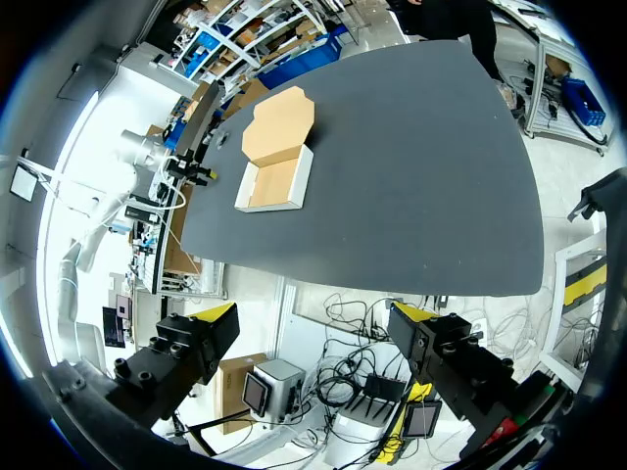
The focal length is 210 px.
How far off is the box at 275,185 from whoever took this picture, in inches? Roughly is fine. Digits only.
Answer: 20
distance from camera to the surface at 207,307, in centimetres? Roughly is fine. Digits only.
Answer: 191
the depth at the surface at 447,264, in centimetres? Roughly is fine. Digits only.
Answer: 26
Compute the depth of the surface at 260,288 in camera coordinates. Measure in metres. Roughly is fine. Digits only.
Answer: 1.52
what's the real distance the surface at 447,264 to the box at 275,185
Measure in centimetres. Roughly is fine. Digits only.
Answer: 42
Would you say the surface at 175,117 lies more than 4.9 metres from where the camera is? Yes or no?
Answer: No
